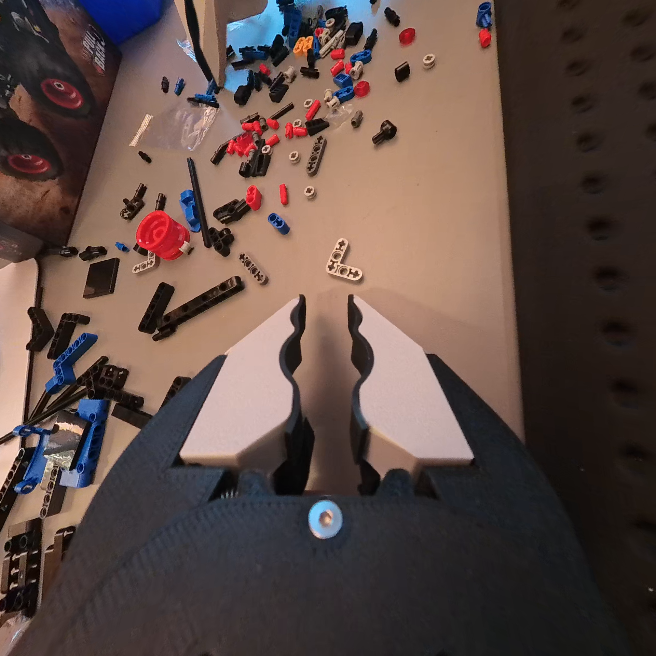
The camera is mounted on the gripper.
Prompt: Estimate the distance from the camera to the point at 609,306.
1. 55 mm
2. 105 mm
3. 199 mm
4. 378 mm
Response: 2

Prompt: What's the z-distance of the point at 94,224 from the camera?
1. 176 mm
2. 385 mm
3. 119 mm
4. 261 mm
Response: 4

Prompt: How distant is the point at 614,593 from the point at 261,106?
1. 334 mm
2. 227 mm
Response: 1

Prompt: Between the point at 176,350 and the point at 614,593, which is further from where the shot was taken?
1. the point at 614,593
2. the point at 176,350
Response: 2

